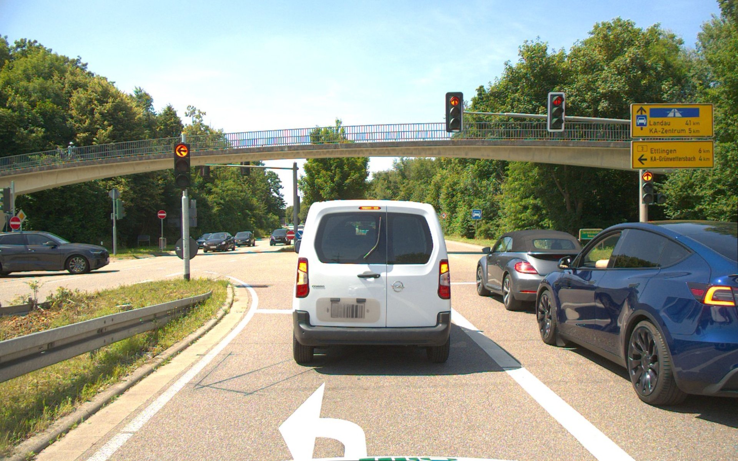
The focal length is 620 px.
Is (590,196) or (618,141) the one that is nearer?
(618,141)

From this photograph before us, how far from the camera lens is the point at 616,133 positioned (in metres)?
36.8

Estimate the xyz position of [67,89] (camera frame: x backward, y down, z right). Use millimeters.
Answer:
(-58320, -12293, -28958)

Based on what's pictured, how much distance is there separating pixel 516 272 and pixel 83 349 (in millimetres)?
7765

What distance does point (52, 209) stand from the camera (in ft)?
162

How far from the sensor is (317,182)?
4822 centimetres

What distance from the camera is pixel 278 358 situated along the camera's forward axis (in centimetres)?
724

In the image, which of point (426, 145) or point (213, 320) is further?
point (426, 145)

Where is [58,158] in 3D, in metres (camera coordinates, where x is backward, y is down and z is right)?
(-52.71, -5.55, -26.87)

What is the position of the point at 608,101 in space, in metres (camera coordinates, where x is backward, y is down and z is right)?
(-36.46, -7.01, 13.70)

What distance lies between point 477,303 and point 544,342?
427 centimetres

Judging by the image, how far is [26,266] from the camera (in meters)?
23.3

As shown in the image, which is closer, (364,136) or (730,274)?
(730,274)

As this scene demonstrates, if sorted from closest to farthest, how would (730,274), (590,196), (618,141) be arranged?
(730,274) < (618,141) < (590,196)

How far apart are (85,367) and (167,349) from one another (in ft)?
4.28

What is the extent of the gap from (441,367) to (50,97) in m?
59.6

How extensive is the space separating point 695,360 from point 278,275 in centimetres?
1620

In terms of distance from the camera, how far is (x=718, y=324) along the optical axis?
4823 millimetres

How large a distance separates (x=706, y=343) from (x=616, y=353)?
1807mm

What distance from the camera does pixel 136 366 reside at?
21.2 ft

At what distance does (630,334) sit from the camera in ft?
19.5

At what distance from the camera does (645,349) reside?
5.70 metres

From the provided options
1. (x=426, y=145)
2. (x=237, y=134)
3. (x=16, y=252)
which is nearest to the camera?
(x=16, y=252)
